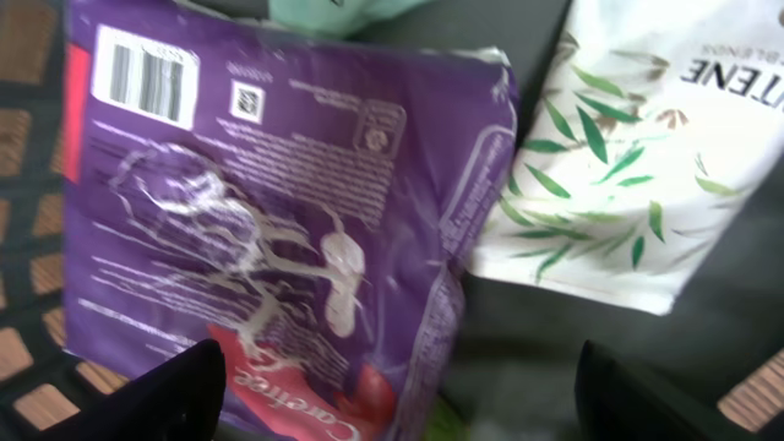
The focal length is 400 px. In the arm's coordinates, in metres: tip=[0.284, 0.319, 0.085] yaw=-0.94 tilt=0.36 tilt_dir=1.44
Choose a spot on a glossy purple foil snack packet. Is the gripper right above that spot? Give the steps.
Glossy purple foil snack packet: pixel (287, 161)
Spot straight below the gripper: (398, 345)
Error right in the picture ≈ -0.029 m
Error up in the picture ≈ 0.047 m
Picture right, in the arm's axes = (cos(yaw), sin(yaw)) = (cos(-0.94), sin(-0.94)) = (0.590, -0.808)
Picture up, in the arm's axes = (-sin(yaw), cos(yaw)) = (0.808, 0.590)
Move = error right × picture right + error up × picture up = -0.029 × (0.590, -0.808) + 0.047 × (0.808, 0.590) = (0.021, 0.051) m
Goal = tip + move = (0.284, 0.319) + (0.021, 0.051) = (0.305, 0.370) m
Length of the move = √(0.021² + 0.051²) = 0.055 m
Lined up (within 0.02 m)? 0.055 ≥ 0.02, so no
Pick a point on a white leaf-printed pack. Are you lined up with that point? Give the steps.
White leaf-printed pack: pixel (646, 158)
Spot straight below the gripper: (398, 345)
Error right in the picture ≈ 0.058 m
Error up in the picture ≈ 0.048 m
Picture right, in the arm's axes = (cos(yaw), sin(yaw)) = (cos(-0.94), sin(-0.94)) = (0.590, -0.808)
Picture up, in the arm's axes = (-sin(yaw), cos(yaw)) = (0.808, 0.590)
Move = error right × picture right + error up × picture up = 0.058 × (0.590, -0.808) + 0.048 × (0.808, 0.590) = (0.073, -0.019) m
Goal = tip + move = (0.284, 0.319) + (0.073, -0.019) = (0.357, 0.300) m
Length of the move = √(0.073² + (-0.019)²) = 0.075 m
Lined up (within 0.02 m)? 0.075 ≥ 0.02, so no
